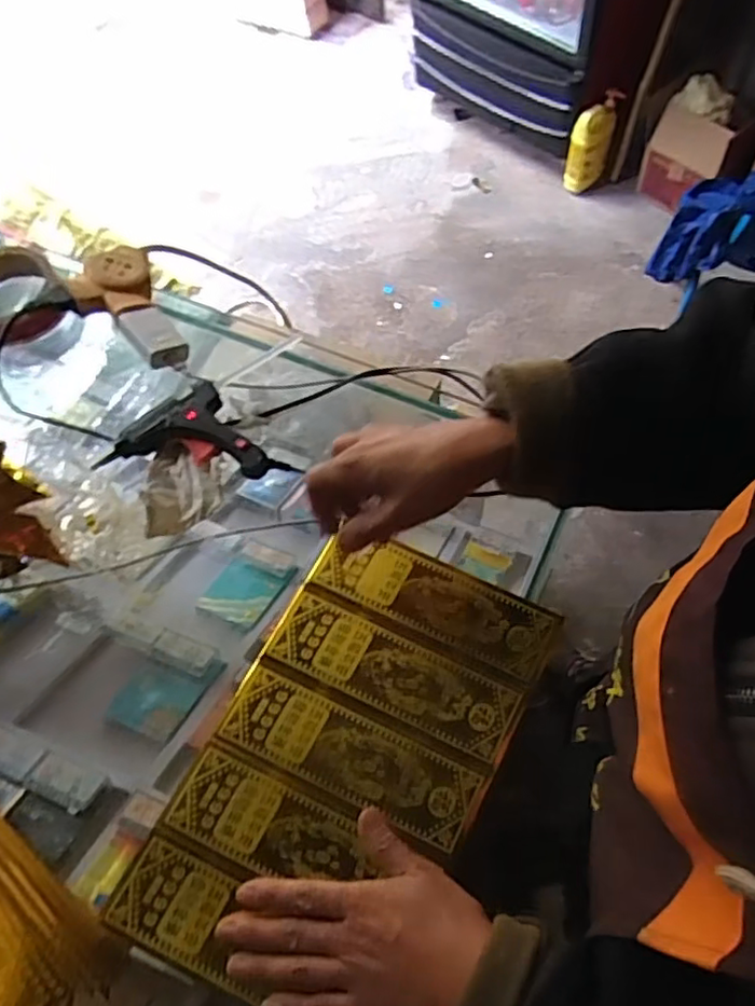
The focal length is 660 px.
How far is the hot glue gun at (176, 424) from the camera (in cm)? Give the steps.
Edge pixels: (109, 453), (280, 465)
Real size ≈ 15.1 cm
Size in the image = √((280 - 109)² + (465 - 453)²) = 171 px
Depth = focal length · real size / size in the image = 660 · 15.1 / 171 = 58.3 cm
